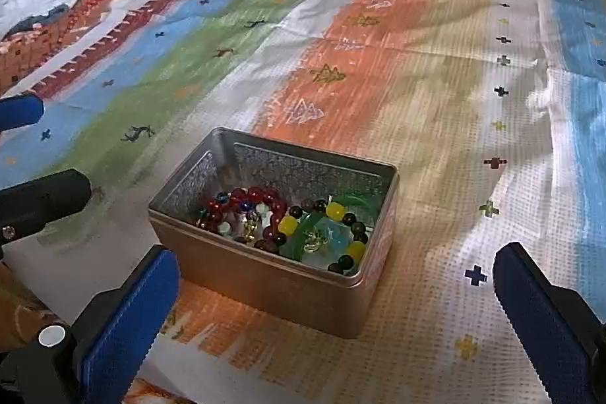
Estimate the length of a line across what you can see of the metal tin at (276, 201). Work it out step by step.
Actual span ~ 11.1 cm
Opposite edges: (245, 303), (295, 145)
Span in pixels = sqrt((295 - 245)**2 + (303 - 145)**2) = 166 px
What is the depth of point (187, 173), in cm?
26.3
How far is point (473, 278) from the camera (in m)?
0.26
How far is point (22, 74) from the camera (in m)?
0.47
